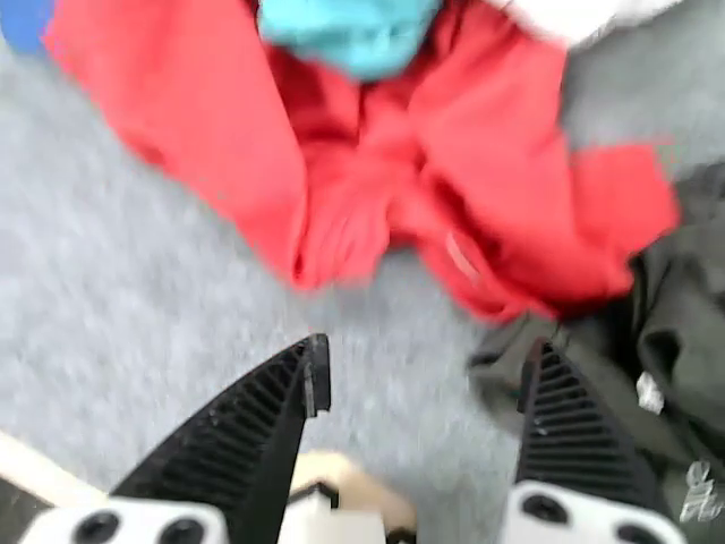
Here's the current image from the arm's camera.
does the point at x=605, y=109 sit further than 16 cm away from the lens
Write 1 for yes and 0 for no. 1
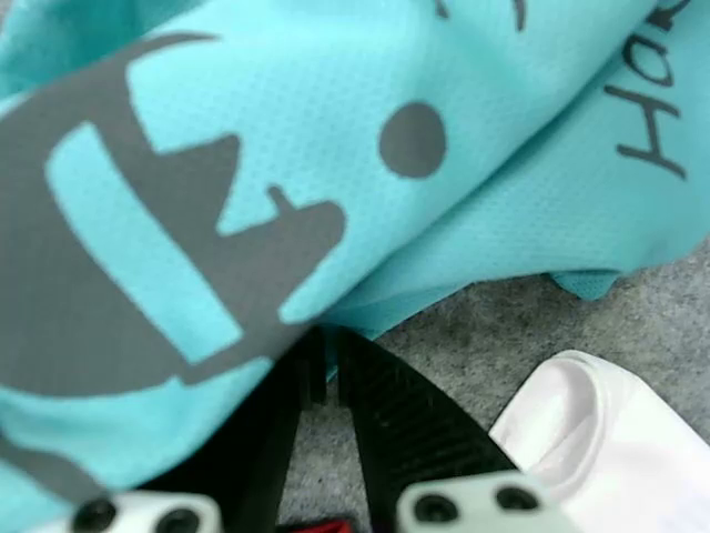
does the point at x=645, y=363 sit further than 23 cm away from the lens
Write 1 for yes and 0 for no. 0
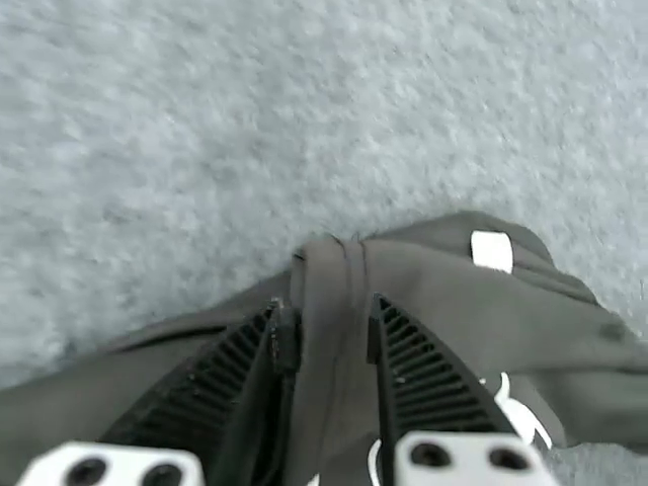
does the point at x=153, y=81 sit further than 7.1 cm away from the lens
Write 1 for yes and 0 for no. 1
